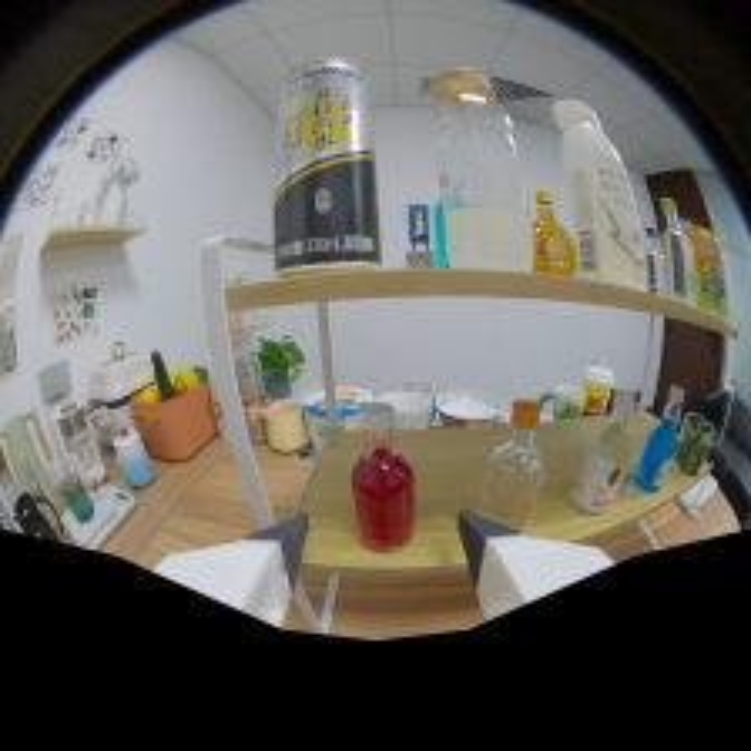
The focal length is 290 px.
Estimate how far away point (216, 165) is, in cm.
99.4
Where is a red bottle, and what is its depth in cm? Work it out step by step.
Pixel: (383, 494)
Edges: (353, 477), (414, 477)
Apparent size = 414 - 353 = 61 px
Real size: about 3.4 cm
Depth = focal length * real size / apparent size = 290 * 3.4 / 61 = 16.2 cm
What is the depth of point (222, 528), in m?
0.364
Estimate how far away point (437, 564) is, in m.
0.155
